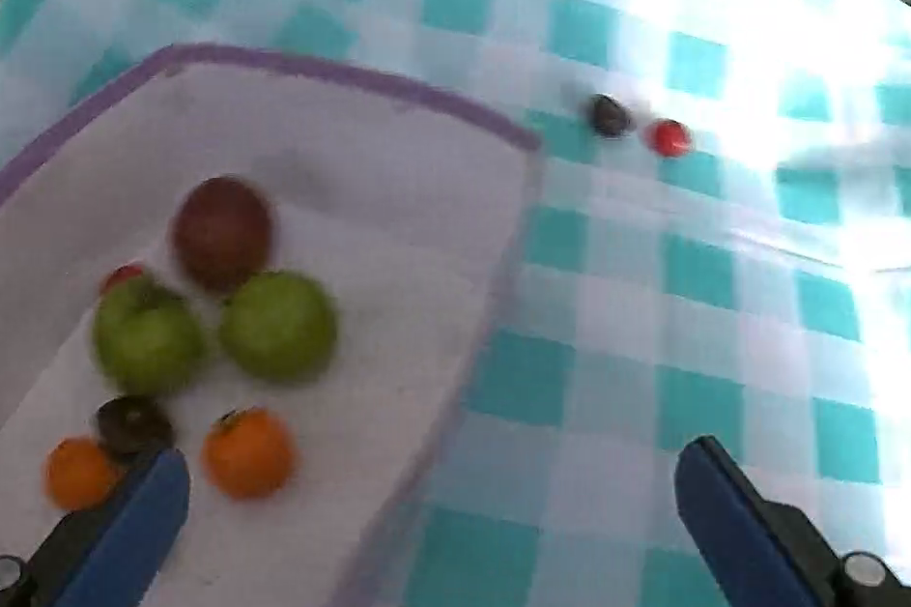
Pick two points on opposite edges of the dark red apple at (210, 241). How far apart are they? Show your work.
Real size ≈ 6.2 cm
Endpoints: (177, 265), (268, 201)
Size in pixels = √((268 - 177)² + (265 - 201)²) = 111 px
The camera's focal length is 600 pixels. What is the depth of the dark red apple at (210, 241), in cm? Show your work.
Distance from the camera = focal length × real size / size in pixels = 600 × 6.2 / 111 = 33.5 cm
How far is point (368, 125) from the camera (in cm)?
32.7
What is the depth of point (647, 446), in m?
0.303
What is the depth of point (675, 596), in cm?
25.1
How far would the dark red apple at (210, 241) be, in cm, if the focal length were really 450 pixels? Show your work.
Distance from the camera = focal length × real size / size in pixels = 450 × 6.2 / 111 = 25.1 cm
